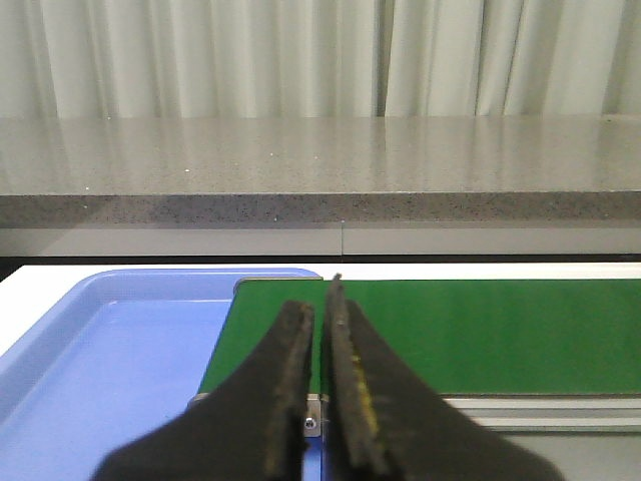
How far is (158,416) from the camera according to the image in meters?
0.374

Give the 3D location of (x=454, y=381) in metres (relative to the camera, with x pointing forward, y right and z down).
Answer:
(0.313, 0.084, 0.103)

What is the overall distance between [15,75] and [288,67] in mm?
624

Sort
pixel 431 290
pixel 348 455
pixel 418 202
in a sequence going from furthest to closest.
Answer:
pixel 418 202 → pixel 431 290 → pixel 348 455

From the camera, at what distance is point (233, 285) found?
536 millimetres

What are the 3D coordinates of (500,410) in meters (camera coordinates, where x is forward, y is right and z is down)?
(0.298, 0.108, 0.116)

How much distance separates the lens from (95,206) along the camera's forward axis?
1.989ft

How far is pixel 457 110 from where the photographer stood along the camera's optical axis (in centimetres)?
114.4

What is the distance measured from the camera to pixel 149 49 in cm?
113.9

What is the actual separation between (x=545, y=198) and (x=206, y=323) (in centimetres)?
41.8

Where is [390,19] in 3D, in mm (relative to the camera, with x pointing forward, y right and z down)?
(1094, 152, -440)

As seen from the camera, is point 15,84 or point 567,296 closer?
point 567,296

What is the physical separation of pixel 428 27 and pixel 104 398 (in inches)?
39.18

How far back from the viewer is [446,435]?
61 millimetres

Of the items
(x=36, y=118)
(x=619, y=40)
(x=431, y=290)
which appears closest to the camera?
(x=431, y=290)

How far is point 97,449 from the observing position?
344 mm

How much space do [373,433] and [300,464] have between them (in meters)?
0.027

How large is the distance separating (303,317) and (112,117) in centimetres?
123.3

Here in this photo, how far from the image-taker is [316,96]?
1137 mm

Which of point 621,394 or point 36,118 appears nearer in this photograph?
point 621,394

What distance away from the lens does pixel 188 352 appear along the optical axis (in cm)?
44.8

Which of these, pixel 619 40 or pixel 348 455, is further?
pixel 619 40

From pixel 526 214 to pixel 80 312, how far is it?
1.662ft
